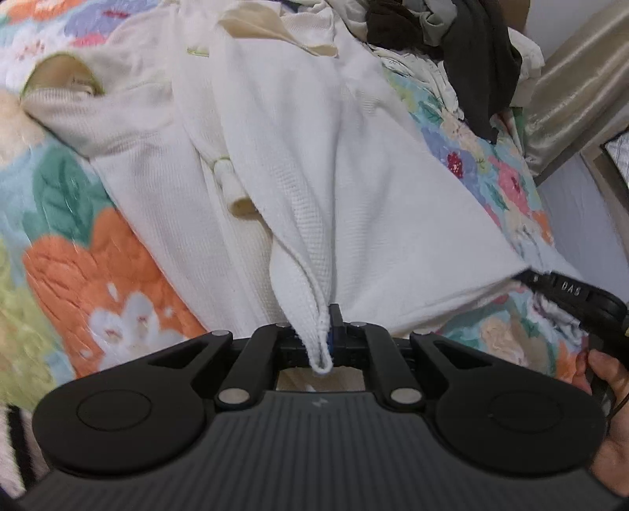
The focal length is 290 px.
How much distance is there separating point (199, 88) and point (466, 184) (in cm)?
38.6

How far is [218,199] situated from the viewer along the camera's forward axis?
0.179m

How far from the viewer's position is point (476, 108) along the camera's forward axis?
1.788ft

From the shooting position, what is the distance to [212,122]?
21.2cm

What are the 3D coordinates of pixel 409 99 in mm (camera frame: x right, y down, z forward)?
(161, -258, 459)

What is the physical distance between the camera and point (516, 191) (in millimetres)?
535

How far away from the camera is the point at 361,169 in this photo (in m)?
0.237

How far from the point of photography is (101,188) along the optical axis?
14.5cm

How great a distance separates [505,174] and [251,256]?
1.963 ft

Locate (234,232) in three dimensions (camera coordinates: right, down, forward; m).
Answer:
(-0.050, -0.008, 0.171)

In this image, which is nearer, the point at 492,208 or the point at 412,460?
the point at 412,460

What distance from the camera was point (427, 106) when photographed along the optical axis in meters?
0.475

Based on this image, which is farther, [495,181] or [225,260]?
[495,181]

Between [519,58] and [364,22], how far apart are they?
1.237ft

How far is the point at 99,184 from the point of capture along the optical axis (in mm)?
146

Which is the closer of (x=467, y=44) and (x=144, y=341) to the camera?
(x=144, y=341)

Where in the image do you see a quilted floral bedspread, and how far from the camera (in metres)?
[87, 275], 0.110 metres

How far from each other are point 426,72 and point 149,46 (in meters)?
0.541
